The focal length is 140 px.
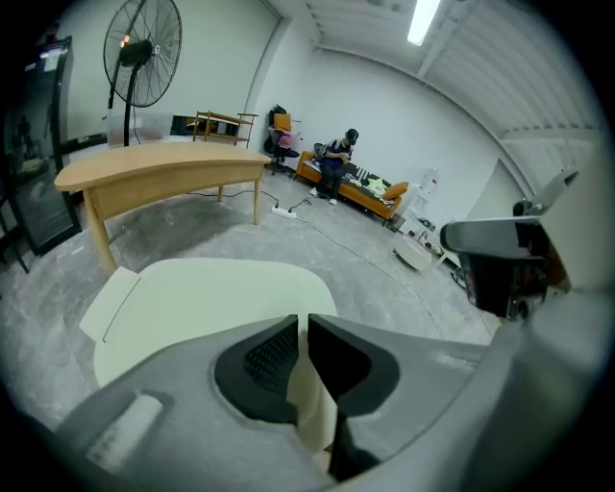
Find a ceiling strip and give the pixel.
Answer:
(421,22)

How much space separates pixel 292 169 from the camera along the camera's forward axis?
2838 mm

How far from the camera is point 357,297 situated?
799 mm

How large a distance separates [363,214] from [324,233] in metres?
1.36

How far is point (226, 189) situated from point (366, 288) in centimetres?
146.5

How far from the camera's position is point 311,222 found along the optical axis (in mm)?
1339

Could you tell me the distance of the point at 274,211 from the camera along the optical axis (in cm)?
121.8

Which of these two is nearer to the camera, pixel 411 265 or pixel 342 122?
pixel 411 265

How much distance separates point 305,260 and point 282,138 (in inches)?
82.47

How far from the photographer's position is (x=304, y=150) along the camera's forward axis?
98.27 inches

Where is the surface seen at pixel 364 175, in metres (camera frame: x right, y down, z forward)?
(1.107, -1.274, 2.391)

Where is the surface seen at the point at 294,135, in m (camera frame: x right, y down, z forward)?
(-0.151, -1.756, 2.011)

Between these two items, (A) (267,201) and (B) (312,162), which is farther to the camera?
(B) (312,162)

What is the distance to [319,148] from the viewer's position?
226.7 cm

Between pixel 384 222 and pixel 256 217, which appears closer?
pixel 256 217

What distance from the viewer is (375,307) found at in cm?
78.3

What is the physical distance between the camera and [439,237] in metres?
1.10

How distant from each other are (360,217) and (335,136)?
1.58 m
